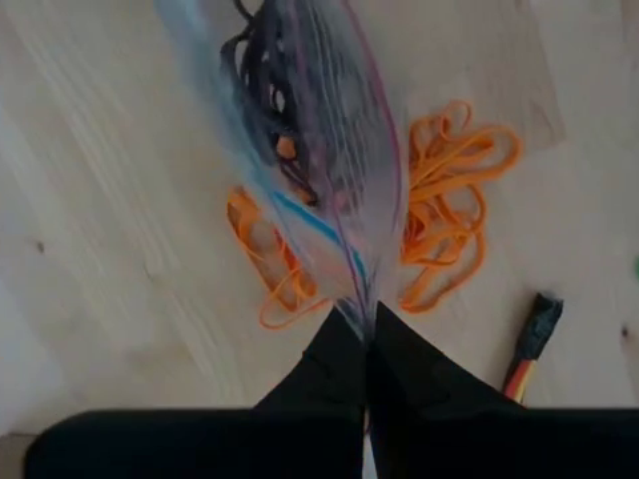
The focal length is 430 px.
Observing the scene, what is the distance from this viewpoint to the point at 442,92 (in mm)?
235

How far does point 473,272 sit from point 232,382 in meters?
0.17

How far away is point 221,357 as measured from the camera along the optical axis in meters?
0.28

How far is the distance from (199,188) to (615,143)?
23.9cm

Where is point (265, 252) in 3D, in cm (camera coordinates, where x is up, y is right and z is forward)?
(-0.8, -3.2, 25.7)

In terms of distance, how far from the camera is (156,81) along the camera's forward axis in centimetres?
23.6

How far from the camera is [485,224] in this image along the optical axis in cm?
25.2

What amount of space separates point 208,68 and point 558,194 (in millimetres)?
211

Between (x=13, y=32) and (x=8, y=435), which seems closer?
(x=13, y=32)

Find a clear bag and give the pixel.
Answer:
[322,147]

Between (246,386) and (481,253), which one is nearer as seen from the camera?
(481,253)

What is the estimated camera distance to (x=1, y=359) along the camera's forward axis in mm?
279

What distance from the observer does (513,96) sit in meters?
0.23

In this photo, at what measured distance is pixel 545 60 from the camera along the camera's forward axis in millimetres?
230

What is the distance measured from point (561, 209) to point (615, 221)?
0.03 metres

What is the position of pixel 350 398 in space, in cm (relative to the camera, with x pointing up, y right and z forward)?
(-2.3, 0.4, 6.1)

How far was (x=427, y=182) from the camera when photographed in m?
0.24

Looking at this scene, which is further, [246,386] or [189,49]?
[246,386]
